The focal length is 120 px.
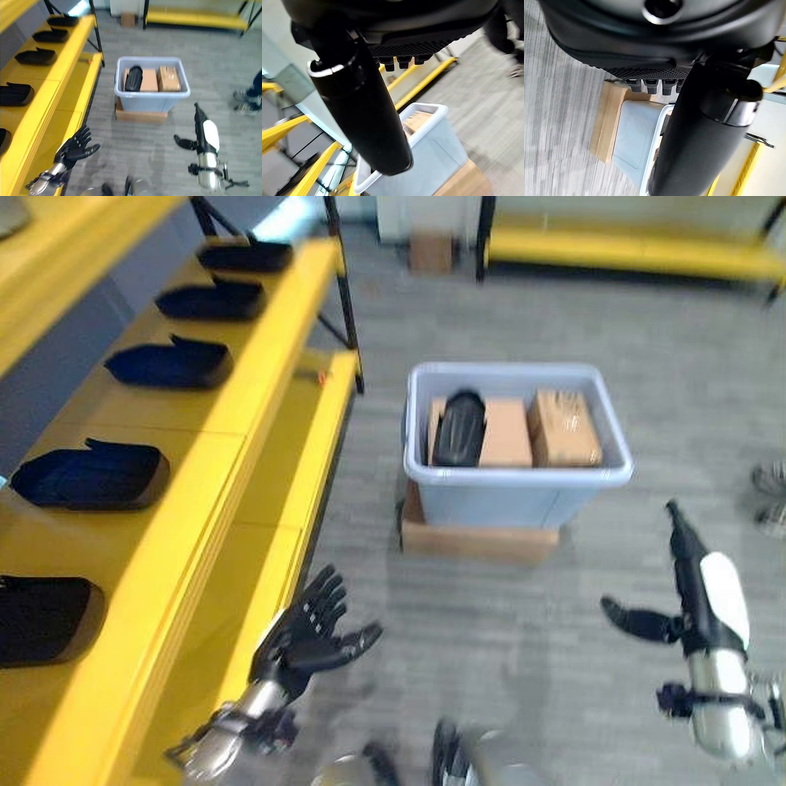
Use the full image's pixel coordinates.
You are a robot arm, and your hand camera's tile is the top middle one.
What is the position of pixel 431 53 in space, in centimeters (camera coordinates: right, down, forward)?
(2.3, -2.8, 7.3)

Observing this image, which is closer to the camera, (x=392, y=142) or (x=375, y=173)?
(x=392, y=142)

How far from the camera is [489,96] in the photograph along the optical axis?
3.690 ft

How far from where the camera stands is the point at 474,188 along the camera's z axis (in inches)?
20.04

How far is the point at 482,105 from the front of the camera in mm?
1087

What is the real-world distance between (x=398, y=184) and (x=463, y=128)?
791 mm

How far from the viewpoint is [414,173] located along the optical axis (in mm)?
486

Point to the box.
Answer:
(421, 157)

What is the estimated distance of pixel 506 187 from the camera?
1.771ft

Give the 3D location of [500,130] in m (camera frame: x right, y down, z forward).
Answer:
(0.682, 0.185, 0.779)

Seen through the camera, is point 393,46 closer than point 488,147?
Yes

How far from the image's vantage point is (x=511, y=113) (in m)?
0.82

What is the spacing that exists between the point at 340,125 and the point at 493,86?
151.7cm

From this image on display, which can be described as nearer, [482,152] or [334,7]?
[334,7]

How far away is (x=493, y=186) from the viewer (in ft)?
1.90

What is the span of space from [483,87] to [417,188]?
50.55 inches

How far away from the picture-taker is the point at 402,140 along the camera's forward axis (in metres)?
0.07

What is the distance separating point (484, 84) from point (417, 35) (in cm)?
161.3
